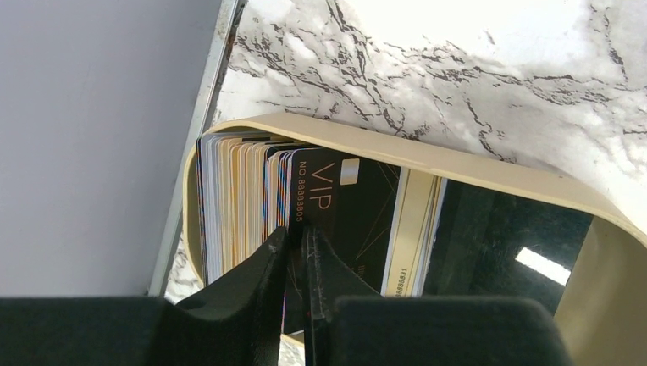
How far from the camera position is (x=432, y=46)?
154 mm

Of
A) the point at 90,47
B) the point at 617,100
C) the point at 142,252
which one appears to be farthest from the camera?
the point at 142,252

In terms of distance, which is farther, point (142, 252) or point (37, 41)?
point (142, 252)

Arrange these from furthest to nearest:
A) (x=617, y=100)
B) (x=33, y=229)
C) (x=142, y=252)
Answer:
(x=142, y=252)
(x=33, y=229)
(x=617, y=100)

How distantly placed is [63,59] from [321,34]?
115 mm

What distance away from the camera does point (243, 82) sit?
19.4 cm

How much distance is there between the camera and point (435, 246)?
17.0 cm

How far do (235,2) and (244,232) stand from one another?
0.396ft

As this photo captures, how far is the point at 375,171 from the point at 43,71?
14.9cm

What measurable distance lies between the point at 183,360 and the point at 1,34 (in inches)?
6.38

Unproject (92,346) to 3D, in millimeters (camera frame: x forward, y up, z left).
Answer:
(30, -14, 20)

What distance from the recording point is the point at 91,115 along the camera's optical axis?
0.603 feet

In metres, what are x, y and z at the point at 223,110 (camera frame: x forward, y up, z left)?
(0.204, 0.040, 0.056)

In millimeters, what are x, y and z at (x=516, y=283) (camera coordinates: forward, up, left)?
(158, -43, -83)

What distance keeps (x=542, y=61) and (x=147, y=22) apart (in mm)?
181

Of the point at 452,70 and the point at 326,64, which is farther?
the point at 326,64

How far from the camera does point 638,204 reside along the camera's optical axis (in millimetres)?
142

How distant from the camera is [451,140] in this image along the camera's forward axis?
162 mm

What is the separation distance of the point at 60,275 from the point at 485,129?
0.26m

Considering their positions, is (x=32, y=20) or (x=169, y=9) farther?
(x=169, y=9)

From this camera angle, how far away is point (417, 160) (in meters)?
0.13

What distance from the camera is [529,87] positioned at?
145mm

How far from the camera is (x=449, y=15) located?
0.488 feet
